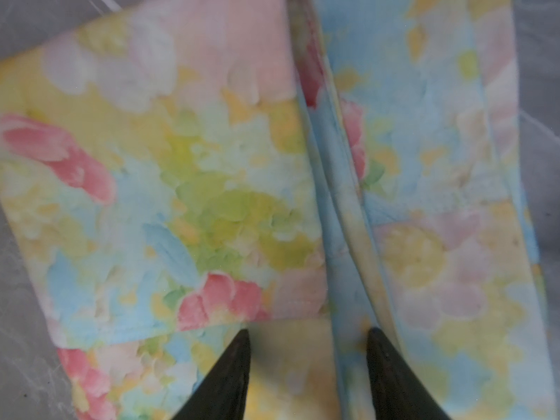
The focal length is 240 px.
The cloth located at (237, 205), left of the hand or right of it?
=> left
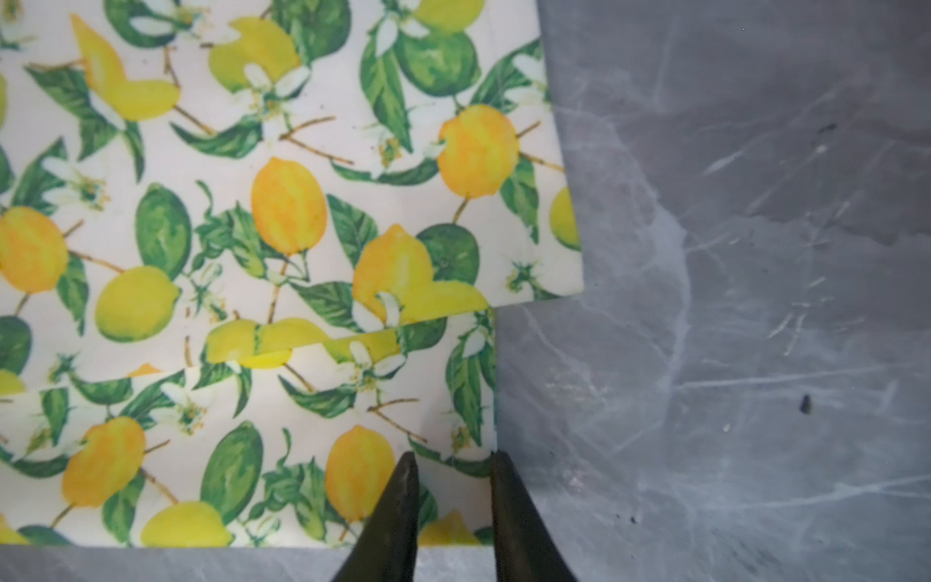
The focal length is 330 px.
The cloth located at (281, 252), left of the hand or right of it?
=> left
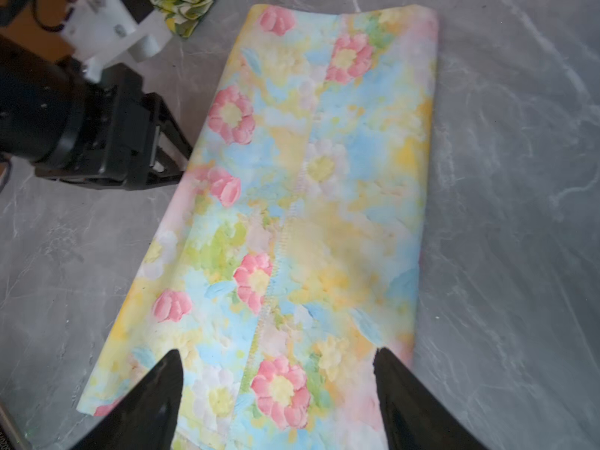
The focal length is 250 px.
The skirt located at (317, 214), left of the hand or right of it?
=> right
